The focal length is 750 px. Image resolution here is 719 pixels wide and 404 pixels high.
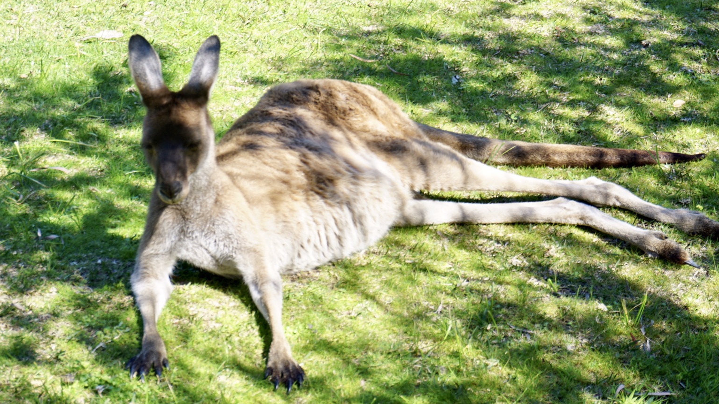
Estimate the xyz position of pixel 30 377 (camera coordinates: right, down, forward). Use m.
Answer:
(-1.45, 0.77, 3.33)

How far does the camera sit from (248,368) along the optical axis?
3.46 metres

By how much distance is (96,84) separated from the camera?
5819 millimetres

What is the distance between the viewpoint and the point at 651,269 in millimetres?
4106

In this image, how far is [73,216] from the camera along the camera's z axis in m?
4.49

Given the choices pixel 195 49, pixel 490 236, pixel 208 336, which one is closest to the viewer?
pixel 208 336

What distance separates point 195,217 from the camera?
3.64 meters

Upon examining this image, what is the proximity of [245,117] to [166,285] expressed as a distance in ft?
4.79

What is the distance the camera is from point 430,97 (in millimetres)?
5858

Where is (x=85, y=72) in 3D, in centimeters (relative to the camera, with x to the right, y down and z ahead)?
(-216, -103, 592)

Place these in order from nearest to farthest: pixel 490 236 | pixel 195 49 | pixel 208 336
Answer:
pixel 208 336 → pixel 490 236 → pixel 195 49

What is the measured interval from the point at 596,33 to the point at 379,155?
290 cm

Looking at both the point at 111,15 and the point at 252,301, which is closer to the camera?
the point at 252,301

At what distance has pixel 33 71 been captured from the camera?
19.2 ft

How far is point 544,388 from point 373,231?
1.44 m

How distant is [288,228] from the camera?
159 inches

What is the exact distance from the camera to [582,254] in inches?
168

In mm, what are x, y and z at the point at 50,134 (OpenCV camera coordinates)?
(-2183, -474, 5298)

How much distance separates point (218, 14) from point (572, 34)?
123 inches

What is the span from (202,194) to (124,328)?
0.75 m

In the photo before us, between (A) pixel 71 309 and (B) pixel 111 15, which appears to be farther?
(B) pixel 111 15

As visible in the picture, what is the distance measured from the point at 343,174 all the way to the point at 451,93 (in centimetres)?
189

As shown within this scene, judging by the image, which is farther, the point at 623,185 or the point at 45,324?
the point at 623,185
